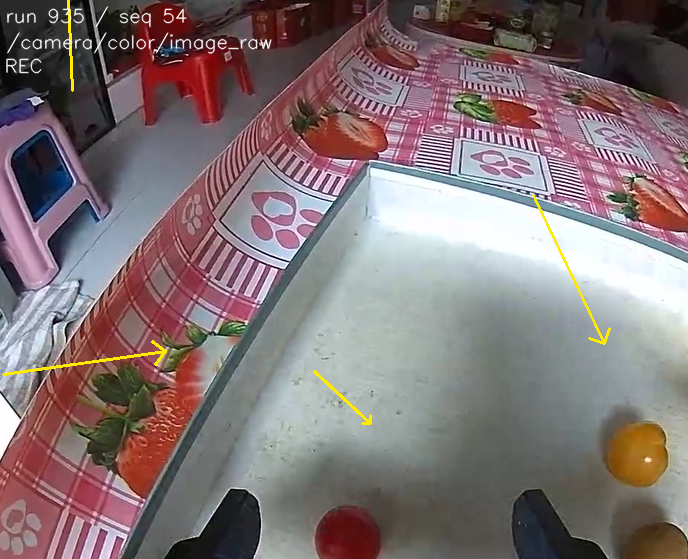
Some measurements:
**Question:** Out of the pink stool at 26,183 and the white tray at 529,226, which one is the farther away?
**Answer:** The pink stool

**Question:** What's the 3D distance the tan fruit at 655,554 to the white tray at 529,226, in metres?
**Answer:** 0.172 m

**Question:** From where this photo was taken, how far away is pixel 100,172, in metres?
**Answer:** 1.522 m

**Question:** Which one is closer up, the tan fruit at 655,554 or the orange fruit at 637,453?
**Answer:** The tan fruit

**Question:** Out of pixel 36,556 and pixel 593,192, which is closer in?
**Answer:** Pixel 36,556

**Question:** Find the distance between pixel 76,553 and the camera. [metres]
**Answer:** 0.116 m

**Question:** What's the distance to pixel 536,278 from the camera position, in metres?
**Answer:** 0.224 m

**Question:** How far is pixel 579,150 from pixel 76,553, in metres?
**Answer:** 0.439 m

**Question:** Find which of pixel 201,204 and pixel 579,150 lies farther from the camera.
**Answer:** Pixel 579,150

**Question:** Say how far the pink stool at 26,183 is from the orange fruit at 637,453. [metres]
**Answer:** 1.374 m

